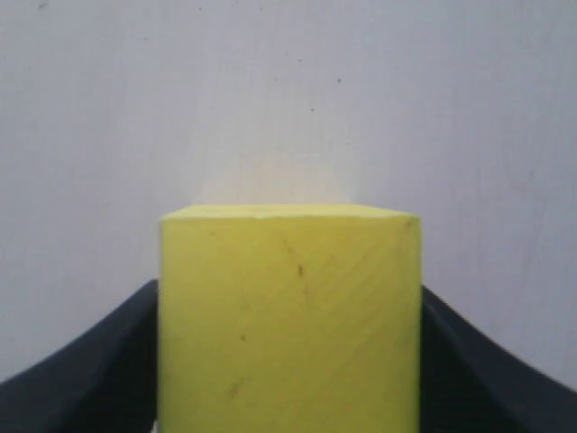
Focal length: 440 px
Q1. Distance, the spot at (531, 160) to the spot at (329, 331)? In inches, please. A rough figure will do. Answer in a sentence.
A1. The estimated distance from the spot at (329, 331) to the spot at (531, 160) is 5 inches.

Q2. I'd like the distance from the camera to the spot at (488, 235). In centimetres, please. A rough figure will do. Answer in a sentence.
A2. In this image, the depth of the spot at (488, 235) is roughly 17 centimetres.

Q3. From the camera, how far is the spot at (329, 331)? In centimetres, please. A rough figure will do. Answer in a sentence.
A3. The spot at (329, 331) sits 9 centimetres from the camera.

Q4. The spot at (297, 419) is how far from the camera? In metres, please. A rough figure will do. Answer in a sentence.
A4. From where the picture was taken, the spot at (297, 419) is about 0.09 metres away.

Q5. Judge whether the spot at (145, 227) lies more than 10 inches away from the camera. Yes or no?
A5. no

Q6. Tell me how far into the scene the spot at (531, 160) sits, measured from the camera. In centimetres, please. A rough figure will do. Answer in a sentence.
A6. The distance from the camera to the spot at (531, 160) is 17 centimetres.

